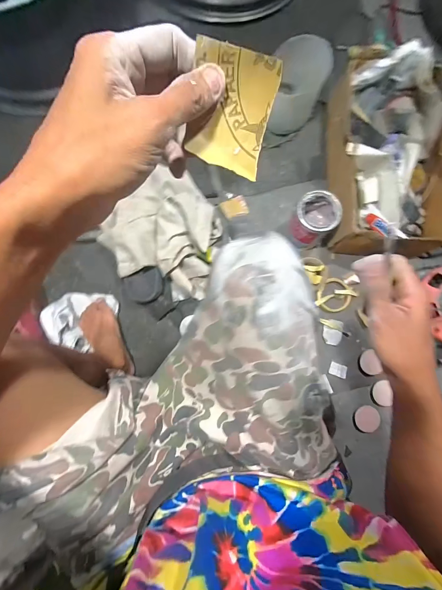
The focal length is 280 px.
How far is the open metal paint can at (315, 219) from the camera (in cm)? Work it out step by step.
Edges: (315, 190), (315, 247)
Physical span ≈ 15.0 cm
Apparent span = 247 - 190 = 57 px
Distance = focal length * physical span / apparent span = 280 * 15.0 / 57 = 73.7 cm
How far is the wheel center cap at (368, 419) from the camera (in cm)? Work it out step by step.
Edges: (367, 405), (367, 433)
Physical span ≈ 7.3 cm
Apparent span = 433 - 405 = 28 px
Distance = focal length * physical span / apparent span = 280 * 7.3 / 28 = 73.0 cm
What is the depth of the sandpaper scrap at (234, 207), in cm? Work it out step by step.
Edges: (221, 212), (246, 203)
Physical span ≈ 7.6 cm
Apparent span = sqrt((246 - 221)^2 + (212 - 203)^2) = 27 px
Distance = focal length * physical span / apparent span = 280 * 7.6 / 27 = 78.8 cm
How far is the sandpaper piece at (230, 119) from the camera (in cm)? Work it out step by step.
Edges: (241, 46), (212, 165)
Physical span ≈ 8.3 cm
Apparent span = sqrt((241 - 212)^2 + (165 - 46)^2) = 122 px
Distance = focal length * physical span / apparent span = 280 * 8.3 / 122 = 19.0 cm
